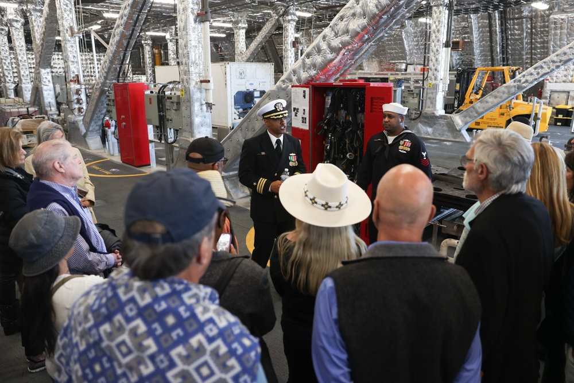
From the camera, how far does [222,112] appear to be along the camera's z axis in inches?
547

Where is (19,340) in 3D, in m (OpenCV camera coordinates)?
(-2.14, 1.20, 3.20)

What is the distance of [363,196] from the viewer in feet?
6.57

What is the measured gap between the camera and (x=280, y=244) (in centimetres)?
190

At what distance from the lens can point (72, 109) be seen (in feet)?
35.5

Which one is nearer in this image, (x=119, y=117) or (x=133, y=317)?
(x=133, y=317)

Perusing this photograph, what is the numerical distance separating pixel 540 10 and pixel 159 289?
1763 cm

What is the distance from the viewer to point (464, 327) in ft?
4.41

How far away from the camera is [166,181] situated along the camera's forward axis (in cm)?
98

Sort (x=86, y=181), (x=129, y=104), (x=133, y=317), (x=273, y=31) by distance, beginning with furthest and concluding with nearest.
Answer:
(x=273, y=31), (x=129, y=104), (x=86, y=181), (x=133, y=317)

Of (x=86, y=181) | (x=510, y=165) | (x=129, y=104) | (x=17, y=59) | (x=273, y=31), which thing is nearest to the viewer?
(x=510, y=165)

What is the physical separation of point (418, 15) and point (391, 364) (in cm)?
1733

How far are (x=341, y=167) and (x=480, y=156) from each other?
9.89 ft

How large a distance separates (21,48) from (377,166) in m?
15.0

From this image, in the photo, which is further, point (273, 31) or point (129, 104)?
point (273, 31)

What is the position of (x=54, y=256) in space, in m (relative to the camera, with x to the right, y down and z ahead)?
(-1.04, 0.29, 1.78)

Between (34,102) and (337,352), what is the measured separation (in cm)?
1536

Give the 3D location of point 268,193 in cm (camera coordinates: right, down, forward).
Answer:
(-16, 2, 348)

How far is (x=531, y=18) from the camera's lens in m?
14.6

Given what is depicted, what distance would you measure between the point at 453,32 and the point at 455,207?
15.2 meters

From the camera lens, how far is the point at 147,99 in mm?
7828

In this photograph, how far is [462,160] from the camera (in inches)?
101
